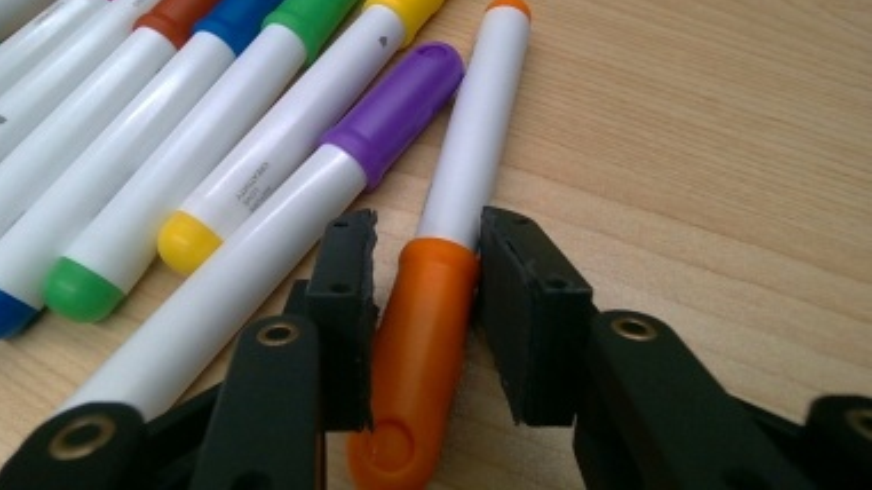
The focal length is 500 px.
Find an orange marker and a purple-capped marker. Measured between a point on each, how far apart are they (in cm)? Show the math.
Orange marker: pixel (417, 342), depth: about 7.7 cm
Purple-capped marker: pixel (188, 328), depth: about 9.6 cm
Gap in the image plane: about 4.3 cm
Depth gap = 9.6 - 7.7 = 1.9 cm
Distance = sqrt(gap in the image plane^2 + depth gap^2) = sqrt(4.3^2 + 1.9^2) = 4.7 cm
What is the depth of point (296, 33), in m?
0.135
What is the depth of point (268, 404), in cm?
5.2
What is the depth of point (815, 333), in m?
0.105
